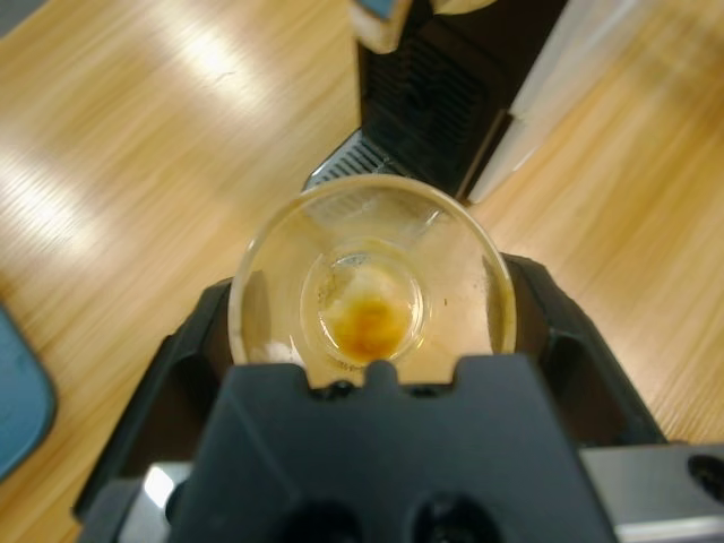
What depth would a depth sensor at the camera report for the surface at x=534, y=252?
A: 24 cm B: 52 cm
A: 24 cm
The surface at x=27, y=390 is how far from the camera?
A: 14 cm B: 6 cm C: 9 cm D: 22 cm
D: 22 cm
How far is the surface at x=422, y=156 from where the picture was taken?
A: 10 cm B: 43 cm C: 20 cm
C: 20 cm
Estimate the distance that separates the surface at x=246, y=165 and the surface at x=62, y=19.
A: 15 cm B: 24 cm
B: 24 cm
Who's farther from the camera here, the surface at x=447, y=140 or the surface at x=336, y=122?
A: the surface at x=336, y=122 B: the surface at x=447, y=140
A: the surface at x=336, y=122
